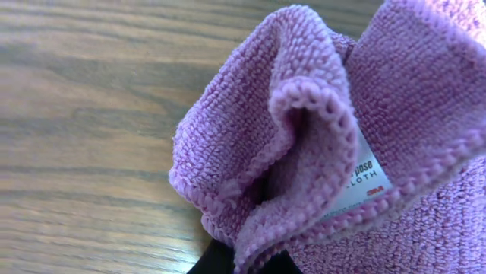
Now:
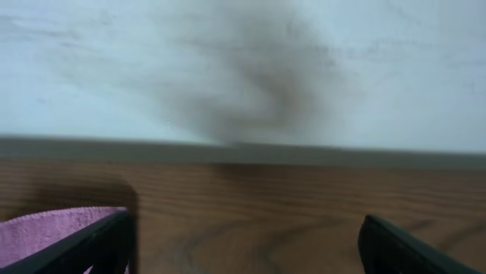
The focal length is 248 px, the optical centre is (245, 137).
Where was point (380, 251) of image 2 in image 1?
on the gripper
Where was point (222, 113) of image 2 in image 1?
out of view
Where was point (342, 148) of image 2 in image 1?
out of view
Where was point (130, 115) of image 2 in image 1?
out of view
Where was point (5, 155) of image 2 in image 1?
out of view
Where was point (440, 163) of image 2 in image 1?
out of view
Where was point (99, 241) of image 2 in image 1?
on the gripper
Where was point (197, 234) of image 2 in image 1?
out of view
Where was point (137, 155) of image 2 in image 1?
out of view
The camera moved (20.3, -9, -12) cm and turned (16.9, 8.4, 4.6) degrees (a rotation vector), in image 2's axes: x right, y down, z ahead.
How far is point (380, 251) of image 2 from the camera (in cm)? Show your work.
Match in image 1: it moves with the camera, so can't triangulate
Depth by eye: about 8.1 cm
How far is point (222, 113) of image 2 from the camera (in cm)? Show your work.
Match in image 1: out of view, so can't triangulate
Depth by eye: about 27.2 cm
